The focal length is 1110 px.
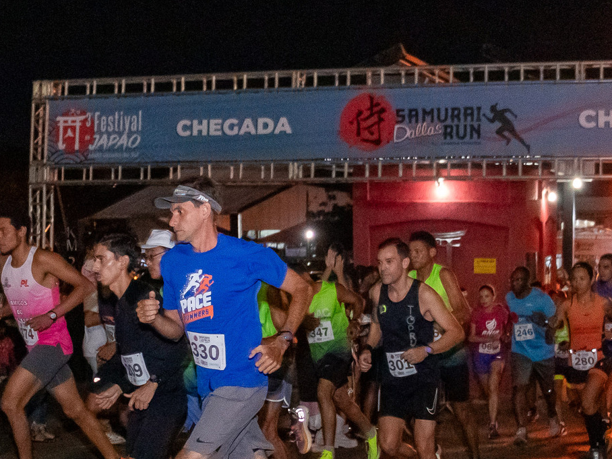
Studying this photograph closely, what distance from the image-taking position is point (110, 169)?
14915 millimetres

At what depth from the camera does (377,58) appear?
26.0 metres

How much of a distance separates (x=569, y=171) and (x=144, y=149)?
210 inches

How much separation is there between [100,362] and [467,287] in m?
11.6

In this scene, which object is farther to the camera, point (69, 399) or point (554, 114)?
point (554, 114)

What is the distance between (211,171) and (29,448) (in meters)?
7.31

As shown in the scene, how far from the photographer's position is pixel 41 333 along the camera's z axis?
25.3 feet

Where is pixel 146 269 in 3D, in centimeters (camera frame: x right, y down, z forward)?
(-95, 24, 658)

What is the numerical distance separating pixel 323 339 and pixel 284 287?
13.6 feet

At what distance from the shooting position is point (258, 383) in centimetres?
540

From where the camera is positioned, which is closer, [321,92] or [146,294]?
[146,294]

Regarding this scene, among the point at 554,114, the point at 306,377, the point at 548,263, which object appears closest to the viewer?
the point at 306,377

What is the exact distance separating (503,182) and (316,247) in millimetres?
6237

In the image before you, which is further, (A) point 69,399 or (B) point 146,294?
(A) point 69,399

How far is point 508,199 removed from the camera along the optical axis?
61.8 feet

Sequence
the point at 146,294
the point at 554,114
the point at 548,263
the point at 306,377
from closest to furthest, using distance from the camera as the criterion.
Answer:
the point at 146,294
the point at 306,377
the point at 554,114
the point at 548,263

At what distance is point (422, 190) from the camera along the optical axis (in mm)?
19021

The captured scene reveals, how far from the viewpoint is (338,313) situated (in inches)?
377

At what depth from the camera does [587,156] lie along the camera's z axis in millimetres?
13118

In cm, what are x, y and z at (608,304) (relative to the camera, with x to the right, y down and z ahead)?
(284, 70, 1039)

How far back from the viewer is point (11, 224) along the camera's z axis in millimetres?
8161

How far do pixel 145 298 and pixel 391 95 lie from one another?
27.5 ft

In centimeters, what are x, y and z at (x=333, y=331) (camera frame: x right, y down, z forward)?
(24, 88, 956)
